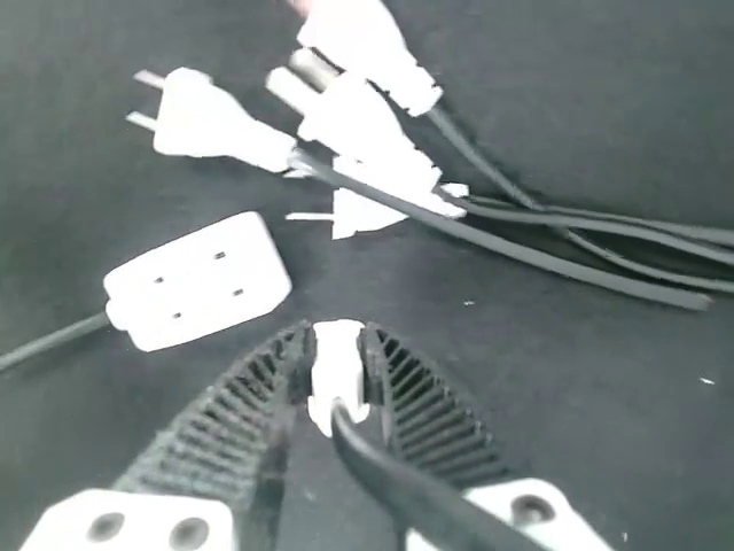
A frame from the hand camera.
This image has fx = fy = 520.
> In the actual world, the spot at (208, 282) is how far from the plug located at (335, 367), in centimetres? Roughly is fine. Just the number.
6
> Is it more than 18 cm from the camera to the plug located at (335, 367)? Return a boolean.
False
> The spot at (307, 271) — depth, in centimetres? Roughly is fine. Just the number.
17
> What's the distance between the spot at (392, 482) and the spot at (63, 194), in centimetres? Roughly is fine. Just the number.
15
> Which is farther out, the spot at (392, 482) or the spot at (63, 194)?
spot at (63, 194)
